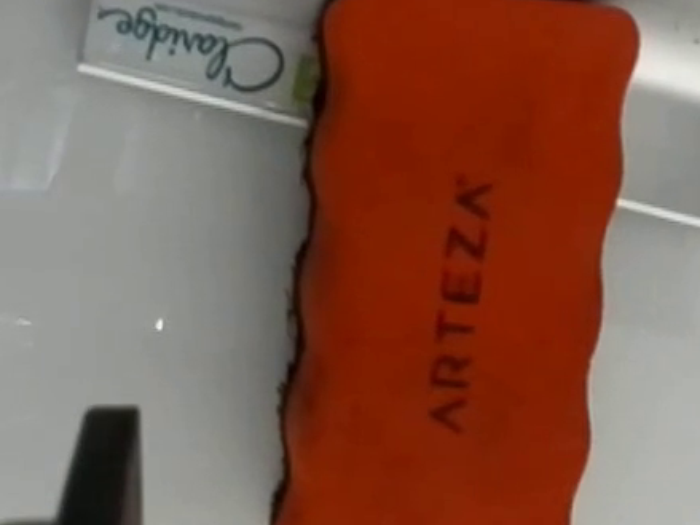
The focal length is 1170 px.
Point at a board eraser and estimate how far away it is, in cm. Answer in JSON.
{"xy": [460, 176], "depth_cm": 21.1}
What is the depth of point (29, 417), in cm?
25.7
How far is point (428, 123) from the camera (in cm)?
21.0
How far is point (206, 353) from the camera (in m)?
0.259
